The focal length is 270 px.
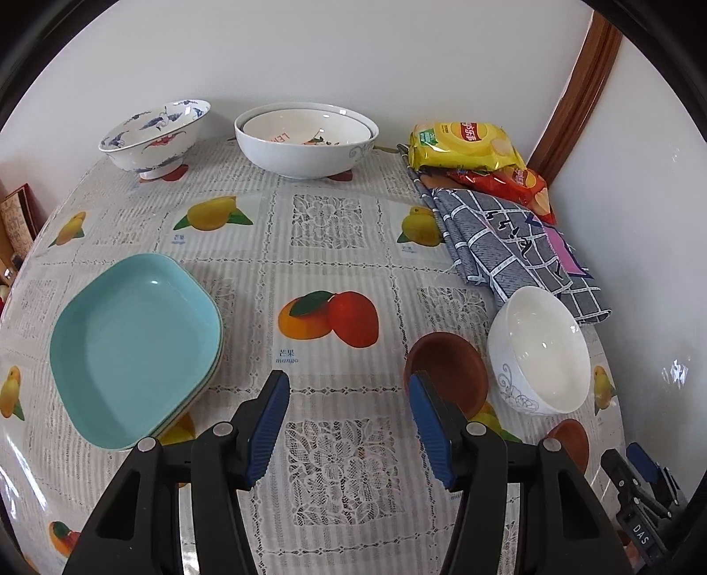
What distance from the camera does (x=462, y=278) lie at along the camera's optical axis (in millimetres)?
279

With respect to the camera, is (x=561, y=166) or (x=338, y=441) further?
(x=561, y=166)

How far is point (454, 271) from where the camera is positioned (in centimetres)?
28.4

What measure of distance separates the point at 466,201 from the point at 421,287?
0.134 meters

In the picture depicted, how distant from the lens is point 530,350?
22.2 centimetres

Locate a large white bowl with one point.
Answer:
[305, 139]

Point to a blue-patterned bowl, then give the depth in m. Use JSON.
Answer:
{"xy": [155, 133], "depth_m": 0.295}

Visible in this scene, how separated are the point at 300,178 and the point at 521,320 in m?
0.297

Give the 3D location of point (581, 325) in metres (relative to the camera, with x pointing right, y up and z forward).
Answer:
(0.322, -0.024, 0.275)

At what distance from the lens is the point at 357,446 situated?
17.3 centimetres

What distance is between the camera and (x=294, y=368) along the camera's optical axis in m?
0.195

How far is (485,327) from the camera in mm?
251

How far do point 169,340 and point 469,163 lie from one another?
1.405 ft

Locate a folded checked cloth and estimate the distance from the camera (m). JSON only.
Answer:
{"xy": [504, 248], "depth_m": 0.239}

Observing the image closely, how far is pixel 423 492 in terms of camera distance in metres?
0.160

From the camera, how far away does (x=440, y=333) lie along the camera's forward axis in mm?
201

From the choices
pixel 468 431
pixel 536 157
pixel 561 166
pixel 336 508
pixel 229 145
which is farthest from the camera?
pixel 536 157

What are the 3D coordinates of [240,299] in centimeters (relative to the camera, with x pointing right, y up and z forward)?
(-9.1, 0.7, 21.6)

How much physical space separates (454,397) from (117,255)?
0.353 metres

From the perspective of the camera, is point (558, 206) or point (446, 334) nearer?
point (446, 334)
